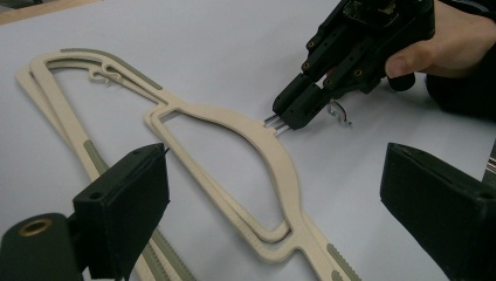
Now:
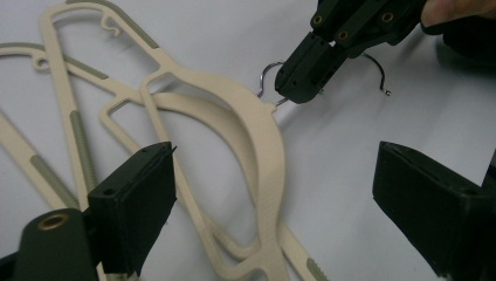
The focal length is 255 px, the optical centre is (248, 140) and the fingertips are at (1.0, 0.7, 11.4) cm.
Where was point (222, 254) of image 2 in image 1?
[257, 239]
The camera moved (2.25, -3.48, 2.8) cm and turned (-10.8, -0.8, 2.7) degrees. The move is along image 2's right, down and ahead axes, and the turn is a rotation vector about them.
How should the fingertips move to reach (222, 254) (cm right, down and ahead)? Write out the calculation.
Same point in image 1: (257, 239)
Lens distortion: small
With the camera's turn undone = (257, 239) rotated by (10.8, 0.8, -2.7) degrees = (263, 186)
Shift in y = 186 − 254 = -68 px
Pixels from centre = 186 − 140 = 46 px
Depth = (focal length × move down − pixels from centre × move ahead) ÷ shift = (255 × (-3.48) − 46 × 2.8) ÷ (-68) = (-887.4 − 128.8) ÷ (-68) = -1016.2 ÷ (-68) = 14.9 cm
Right of the camera = (x − centre x) × depth ÷ focal length = (222 − 248) × 14.9 ÷ 255 = -1.5 cm
Down from the camera = (y − centre y) × depth ÷ focal length = (254 − 140) × 14.9 ÷ 255 = 6.7 cm
From the fingertips = (right, down, depth) − fingertips = (-1.5, 6.7, 14.9) − (1.0, 0.7, 11.4) = (-2.5, 6.0, 3.5) cm
If I closed now, would that point be between the fingertips? no
